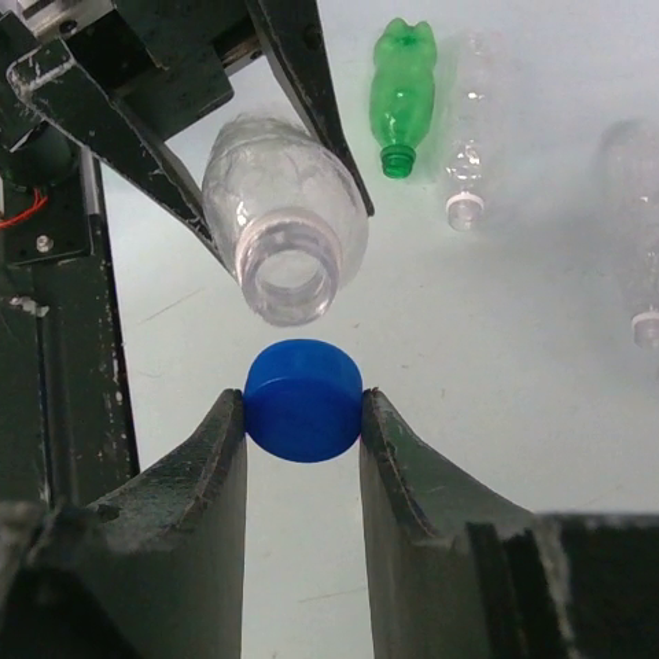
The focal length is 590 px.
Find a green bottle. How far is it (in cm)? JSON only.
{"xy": [407, 47], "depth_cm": 55.4}
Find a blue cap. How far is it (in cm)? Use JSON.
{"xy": [305, 385], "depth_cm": 13.1}
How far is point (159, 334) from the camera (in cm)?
48.8
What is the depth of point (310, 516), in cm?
43.4
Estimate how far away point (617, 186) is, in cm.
56.0
